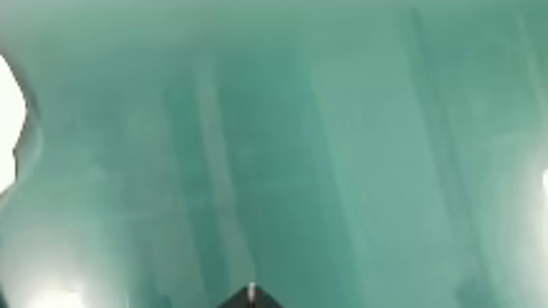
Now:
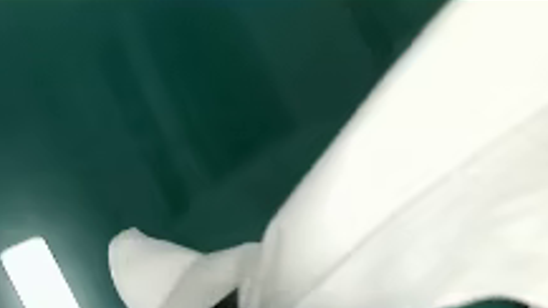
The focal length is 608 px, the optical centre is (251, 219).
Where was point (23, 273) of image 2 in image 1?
out of view
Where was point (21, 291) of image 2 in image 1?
out of view
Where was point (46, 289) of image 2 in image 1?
out of view
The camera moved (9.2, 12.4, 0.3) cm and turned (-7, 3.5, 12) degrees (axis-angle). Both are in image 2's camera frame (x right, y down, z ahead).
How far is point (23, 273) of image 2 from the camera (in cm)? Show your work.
In image 1: out of view, so can't triangulate
Depth ≈ 45.4 cm
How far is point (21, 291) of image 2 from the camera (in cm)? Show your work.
In image 1: out of view, so can't triangulate
Depth ≈ 45.3 cm
